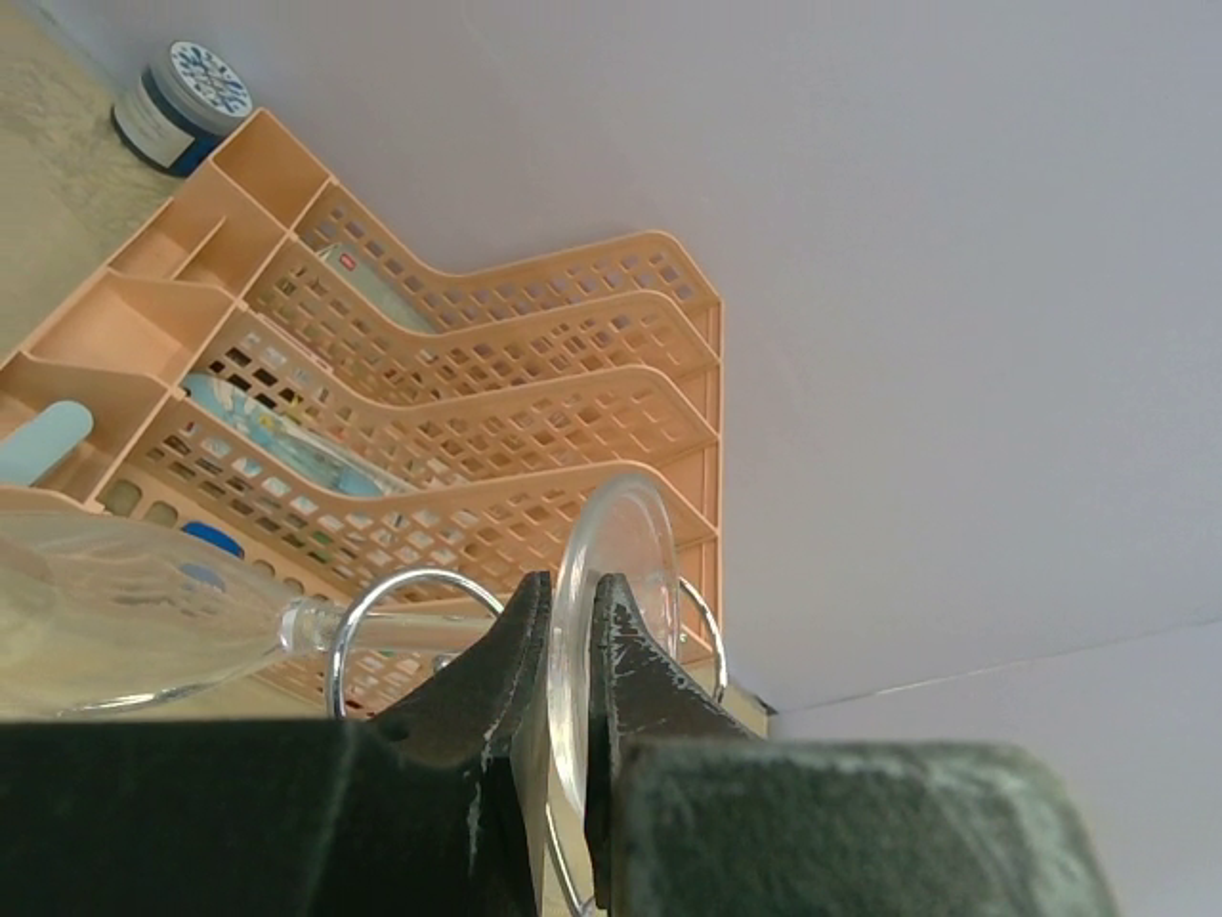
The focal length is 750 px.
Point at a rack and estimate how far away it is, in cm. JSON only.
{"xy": [569, 319], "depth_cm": 53.4}
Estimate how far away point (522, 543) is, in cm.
46.5
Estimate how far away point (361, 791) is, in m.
0.034
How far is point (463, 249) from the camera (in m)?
0.613
